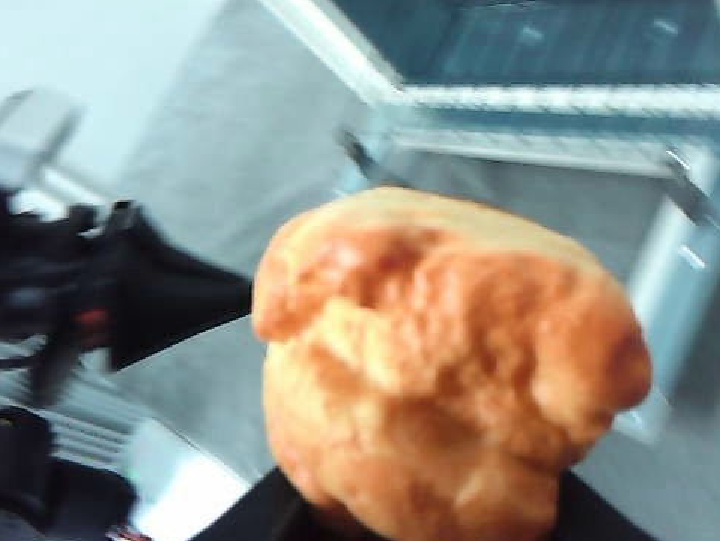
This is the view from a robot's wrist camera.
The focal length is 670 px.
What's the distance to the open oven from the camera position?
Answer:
Approx. 19 inches
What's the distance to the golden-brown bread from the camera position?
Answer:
Approx. 3 inches
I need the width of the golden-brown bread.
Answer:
Approx. 2 inches
